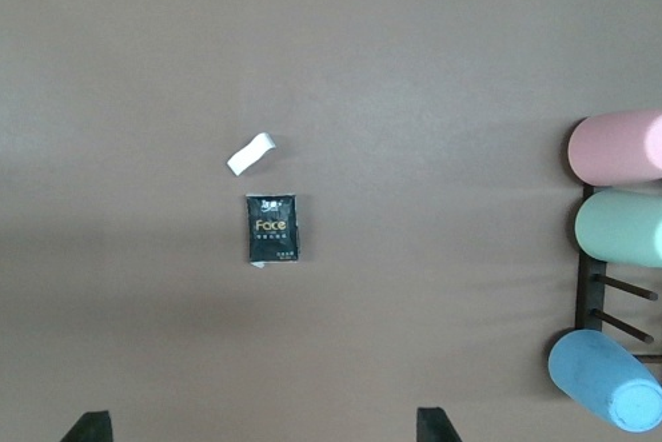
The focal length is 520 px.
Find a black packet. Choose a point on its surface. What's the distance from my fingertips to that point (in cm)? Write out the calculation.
Where the fingertips would meet: pixel (265, 418), depth ~ 16.4 cm
Black packet: pixel (274, 229), depth ~ 55.6 cm
Forward = object depth - fingertip depth = 55.6 - 16.4 = 39.2 cm
Right of the fingertips ~ -1.6 cm
Down from the fingertips ~ -6.1 cm
Straight-line distance = sqrt(forward**2 + right**2 + down**2) = sqrt(39.2**2 + (-1.6)**2 + (-6.1)**2) = 39.7 cm
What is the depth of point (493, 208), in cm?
57.4
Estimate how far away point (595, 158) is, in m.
0.51
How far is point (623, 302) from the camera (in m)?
0.58
